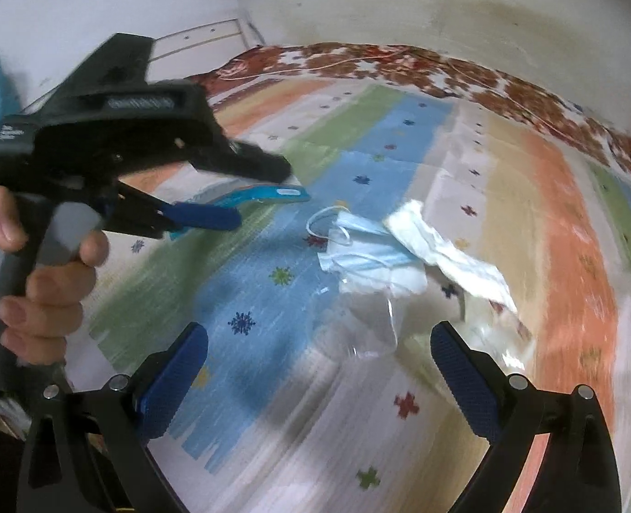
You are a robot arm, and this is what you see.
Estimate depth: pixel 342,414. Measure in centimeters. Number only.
16.9
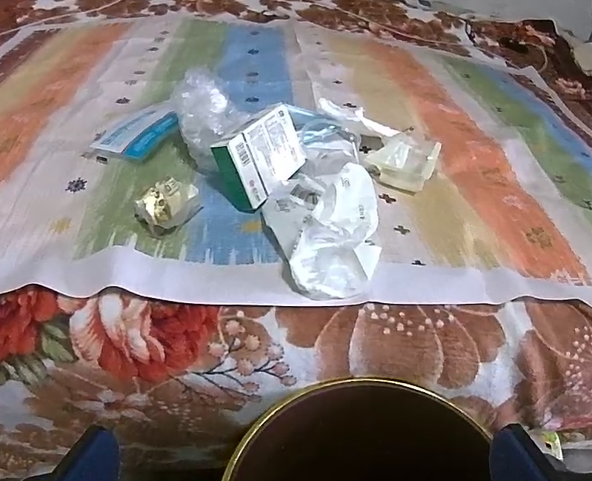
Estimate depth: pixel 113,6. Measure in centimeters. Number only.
102.8
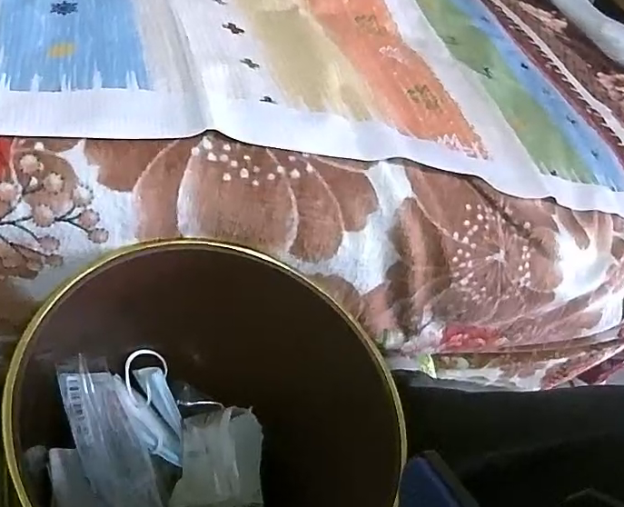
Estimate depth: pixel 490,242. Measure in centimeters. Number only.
46.7
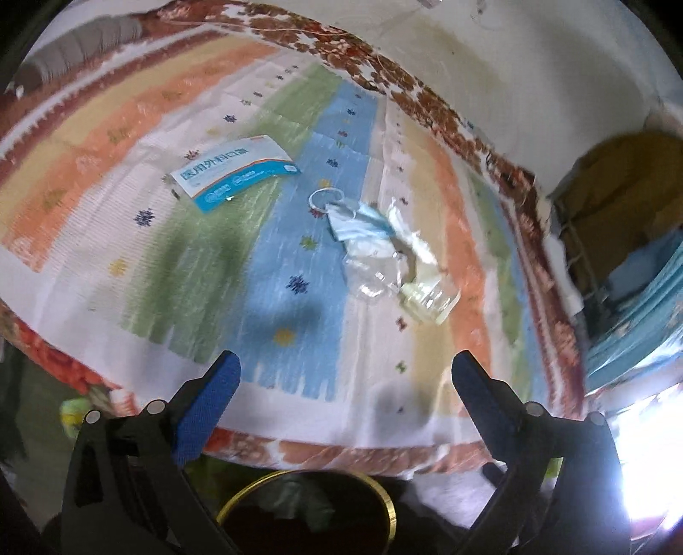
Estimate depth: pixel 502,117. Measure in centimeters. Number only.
87.3
